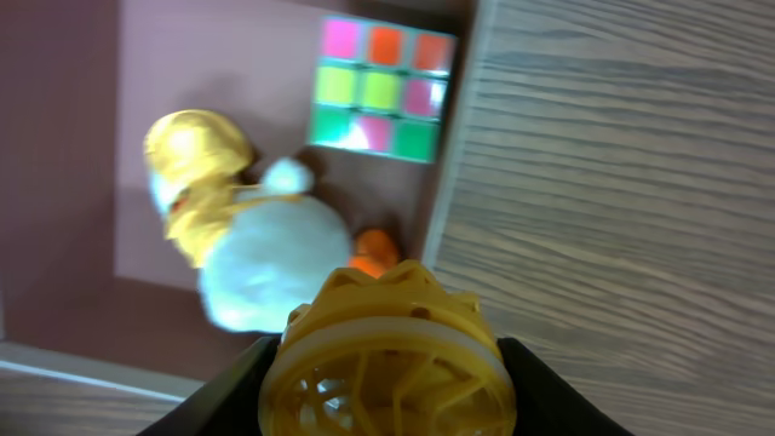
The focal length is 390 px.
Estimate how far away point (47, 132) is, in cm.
19.1
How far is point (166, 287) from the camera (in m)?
0.27
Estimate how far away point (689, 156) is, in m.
0.23
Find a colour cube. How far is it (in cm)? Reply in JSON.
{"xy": [385, 61], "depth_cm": 17.1}
